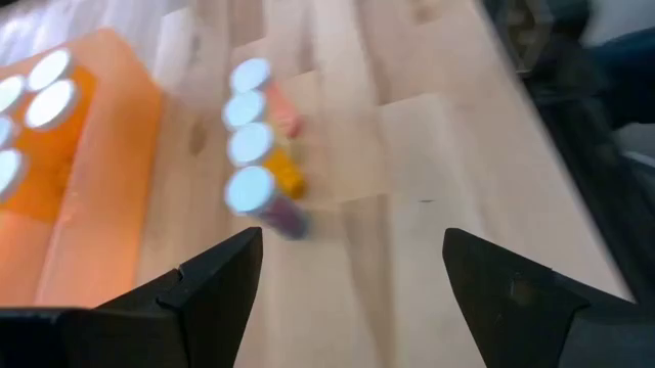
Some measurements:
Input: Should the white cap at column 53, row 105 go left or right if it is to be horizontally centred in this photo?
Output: right
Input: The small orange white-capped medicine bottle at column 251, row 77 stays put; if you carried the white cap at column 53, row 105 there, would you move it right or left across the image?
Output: right
